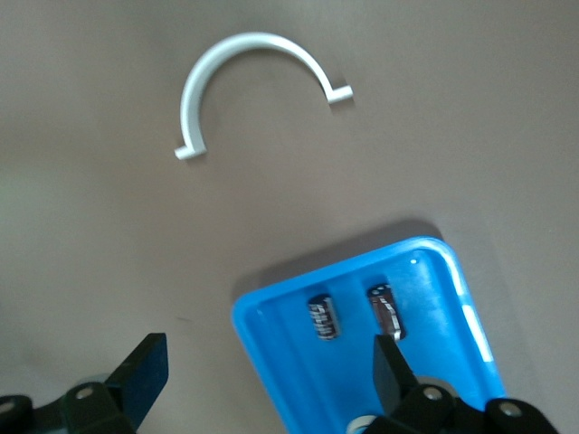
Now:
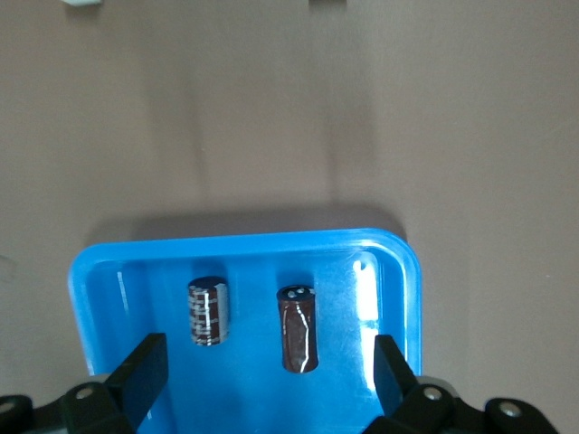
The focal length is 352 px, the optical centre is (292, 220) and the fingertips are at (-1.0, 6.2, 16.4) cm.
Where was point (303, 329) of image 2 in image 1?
[390, 312]
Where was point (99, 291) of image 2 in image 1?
[251, 324]
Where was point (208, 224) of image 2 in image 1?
[307, 262]
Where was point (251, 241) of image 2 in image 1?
[341, 267]
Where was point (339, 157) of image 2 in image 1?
[380, 195]
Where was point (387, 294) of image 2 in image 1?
[439, 274]
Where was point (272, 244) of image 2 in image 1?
[353, 264]
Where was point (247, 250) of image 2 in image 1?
[339, 273]
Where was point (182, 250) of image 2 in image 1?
[295, 285]
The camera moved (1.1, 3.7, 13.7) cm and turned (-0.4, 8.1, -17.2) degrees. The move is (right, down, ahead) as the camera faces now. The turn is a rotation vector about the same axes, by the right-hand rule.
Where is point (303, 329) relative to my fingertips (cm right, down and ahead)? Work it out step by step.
Match in image 1: (390, 312)
Lens distortion: small
With the camera's turn undone = (390, 312) rotated by (0.4, -8.1, 17.2) degrees = (309, 324)
Shift in x = 309 - 303 = 6 px, too small to triangulate
Estimated depth ≈ 25.3 cm
Right of the camera = (x - centre x) * depth / focal length = (303 - 292) * 25.3 / 352 = 0.8 cm
Down from the camera = (y - centre y) * depth / focal length = (329 - 220) * 25.3 / 352 = 7.8 cm
Offset = (right, down, depth) - fingertips = (0.8, 7.8, 25.3) - (-1.0, 6.2, 16.4) = (1.8, 1.6, 8.9) cm
Between the fingers? no
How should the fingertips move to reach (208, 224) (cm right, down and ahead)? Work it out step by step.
Match in image 1: (307, 262)
Lens distortion: small
With the camera's turn undone = (307, 262) rotated by (0.4, -8.1, 17.2) degrees = (245, 255)
Shift in x = 245 - 208 = 37 px
Pixels from centre = 245 - 292 = -47 px
Depth = (focal length * move right - pixels from centre * move ahead) / shift = (352 * 1.1 - (-47) * 13.7) / 37 = (387.2 - (-643.9)) / 37 = 1031.1 / 37 = 27.9 cm
Right of the camera = (x - centre x) * depth / focal length = (208 - 292) * 27.9 / 352 = -6.7 cm
Down from the camera = (y - centre y) * depth / focal length = (224 - 220) * 27.9 / 352 = 0.3 cm
Offset = (right, down, depth) - fingertips = (-6.7, 0.3, 27.9) - (-1.0, 6.2, 16.4) = (-5.7, -5.9, 11.5) cm
Between the fingers? no
